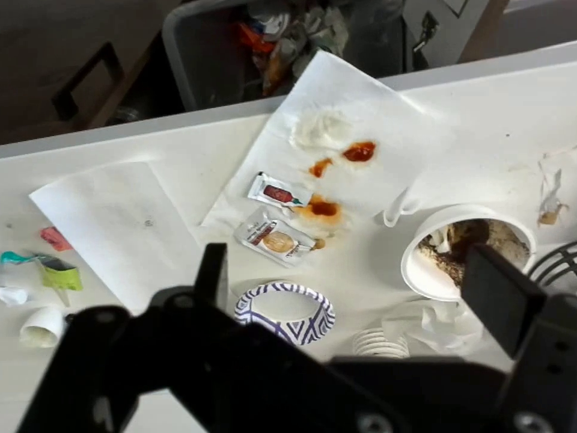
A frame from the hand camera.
distance camera to the stained white napkin at column 391, row 114 ... 476 millimetres
the stained white napkin at column 391, row 114 distance from pixel column 369, row 71 ... 340 millimetres
foreground pick, pixel column 369, row 71 vs pixel column 225, row 233 ... Pixel column 225, row 233
